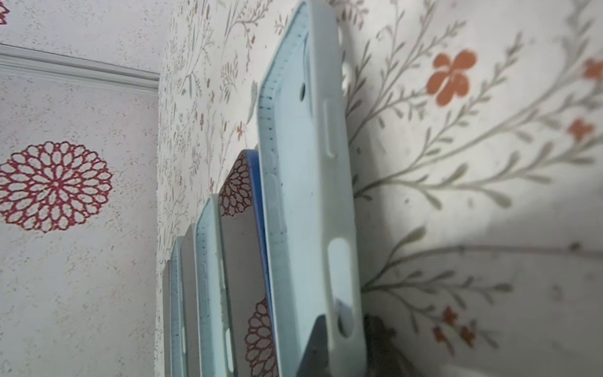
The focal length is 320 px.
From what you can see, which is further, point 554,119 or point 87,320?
point 87,320

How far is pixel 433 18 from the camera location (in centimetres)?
7.8

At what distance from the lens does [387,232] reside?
96 millimetres

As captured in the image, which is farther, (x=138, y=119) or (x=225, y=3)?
(x=138, y=119)

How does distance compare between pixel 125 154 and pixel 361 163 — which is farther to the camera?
pixel 125 154

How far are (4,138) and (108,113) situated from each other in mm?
168

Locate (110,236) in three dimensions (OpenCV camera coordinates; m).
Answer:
(-0.363, 0.081, 0.704)

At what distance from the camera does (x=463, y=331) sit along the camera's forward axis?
2.88 inches

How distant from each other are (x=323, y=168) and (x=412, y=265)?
1.38 inches

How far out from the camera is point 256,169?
0.179 metres

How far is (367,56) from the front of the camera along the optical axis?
0.338 ft

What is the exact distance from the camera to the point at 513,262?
6.2 cm

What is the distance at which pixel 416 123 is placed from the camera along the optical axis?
84 millimetres

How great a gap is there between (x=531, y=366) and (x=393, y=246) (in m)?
0.042

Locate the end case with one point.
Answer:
[307, 191]

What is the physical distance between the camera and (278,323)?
144mm

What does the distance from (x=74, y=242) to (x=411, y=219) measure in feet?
2.434

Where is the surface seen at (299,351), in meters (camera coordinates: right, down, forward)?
(0.001, 0.060, 0.137)
